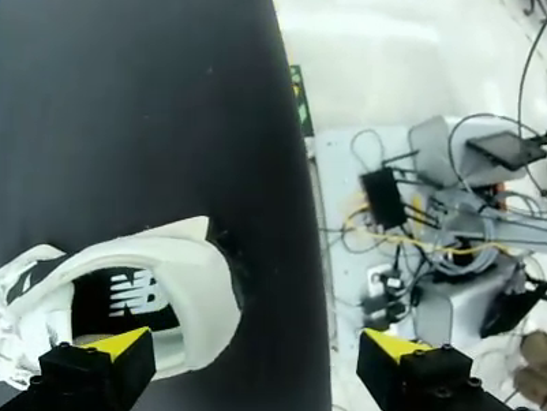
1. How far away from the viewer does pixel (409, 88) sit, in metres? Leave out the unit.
1.061
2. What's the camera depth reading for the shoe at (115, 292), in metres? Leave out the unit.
0.167
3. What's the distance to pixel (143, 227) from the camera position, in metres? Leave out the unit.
0.211
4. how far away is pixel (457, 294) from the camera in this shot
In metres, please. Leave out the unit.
0.738
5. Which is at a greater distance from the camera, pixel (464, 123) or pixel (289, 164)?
pixel (464, 123)
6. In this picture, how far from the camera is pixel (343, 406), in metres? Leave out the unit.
1.003
